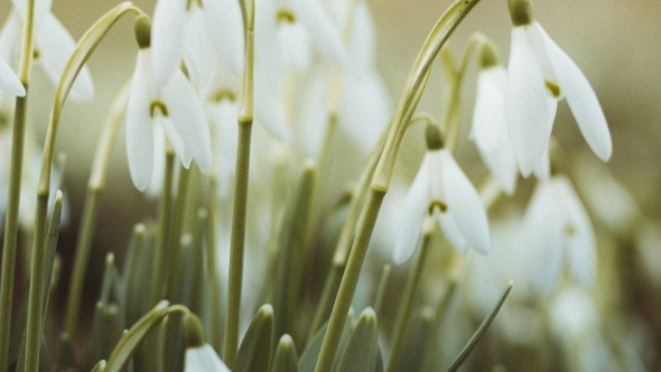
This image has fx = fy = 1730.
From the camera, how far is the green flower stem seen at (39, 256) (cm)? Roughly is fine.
27
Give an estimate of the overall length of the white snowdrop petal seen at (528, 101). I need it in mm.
23
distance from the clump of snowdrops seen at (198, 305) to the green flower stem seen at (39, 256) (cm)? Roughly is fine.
4
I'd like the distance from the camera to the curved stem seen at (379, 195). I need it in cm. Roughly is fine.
27
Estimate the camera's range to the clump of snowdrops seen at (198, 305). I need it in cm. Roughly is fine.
30
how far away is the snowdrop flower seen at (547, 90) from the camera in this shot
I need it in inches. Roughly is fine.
11
